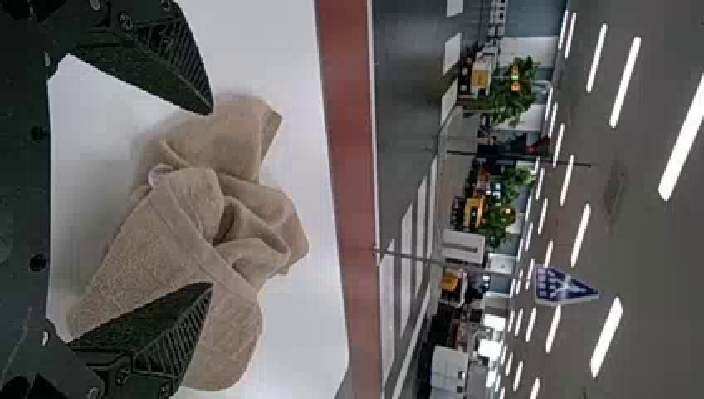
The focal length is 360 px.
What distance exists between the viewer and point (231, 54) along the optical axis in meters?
0.402

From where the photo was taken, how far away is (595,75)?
23.123ft

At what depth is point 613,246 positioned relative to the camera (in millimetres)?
4755

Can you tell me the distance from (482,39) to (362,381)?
1144.7 cm

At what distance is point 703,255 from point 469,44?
25.053 feet

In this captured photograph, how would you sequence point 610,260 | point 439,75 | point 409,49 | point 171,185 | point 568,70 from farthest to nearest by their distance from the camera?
point 568,70 → point 439,75 → point 610,260 → point 409,49 → point 171,185

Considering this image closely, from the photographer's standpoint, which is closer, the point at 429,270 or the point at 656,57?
the point at 656,57

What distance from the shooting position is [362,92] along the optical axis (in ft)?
9.641

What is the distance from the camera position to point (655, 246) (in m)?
3.637

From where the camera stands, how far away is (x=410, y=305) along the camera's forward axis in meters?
6.250

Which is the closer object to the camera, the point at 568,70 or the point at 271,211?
the point at 271,211

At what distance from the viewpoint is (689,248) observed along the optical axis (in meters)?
3.031

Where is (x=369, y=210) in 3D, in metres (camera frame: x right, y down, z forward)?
(0.167, 0.119, 3.490)

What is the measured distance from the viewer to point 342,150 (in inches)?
106.56

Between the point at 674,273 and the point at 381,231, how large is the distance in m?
2.719

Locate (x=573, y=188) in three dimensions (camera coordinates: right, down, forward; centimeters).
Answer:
(459.6, -19.3, 741.0)

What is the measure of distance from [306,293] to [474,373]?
8.798 meters

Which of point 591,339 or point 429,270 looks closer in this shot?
point 591,339

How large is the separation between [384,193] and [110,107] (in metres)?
3.669

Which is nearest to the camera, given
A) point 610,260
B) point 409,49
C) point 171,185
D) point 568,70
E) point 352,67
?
point 171,185

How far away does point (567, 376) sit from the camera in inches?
224.13

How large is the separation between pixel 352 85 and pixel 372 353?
3177 mm

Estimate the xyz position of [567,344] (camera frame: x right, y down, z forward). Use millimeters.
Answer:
(3594, 2458, 5960)
